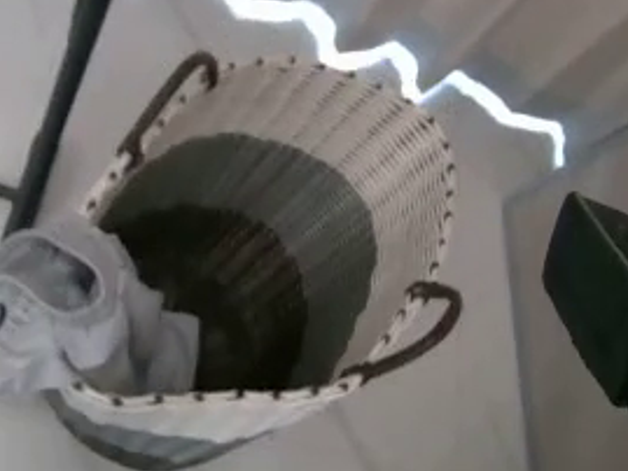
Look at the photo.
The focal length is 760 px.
The distance from the camera to the spot at pixel (1, 22) comes out to 120 centimeters.
The spot at pixel (292, 432) is at a depth of 113 centimeters.
From where the picture was taken, the spot at pixel (250, 388) is about 105 centimeters away.
Between the spot at pixel (500, 183) and the spot at pixel (559, 390), the more distant from the lens is the spot at pixel (500, 183).
Going straight from the spot at pixel (176, 250) to the spot at pixel (500, 183) covers 78 centimeters.
As the crow flies, the spot at pixel (292, 432) to the spot at pixel (1, 22) is 82 centimeters.
The spot at pixel (561, 467) sits 126 centimeters from the camera.
In this image, the depth of the spot at pixel (176, 250) is roughly 107 centimeters.
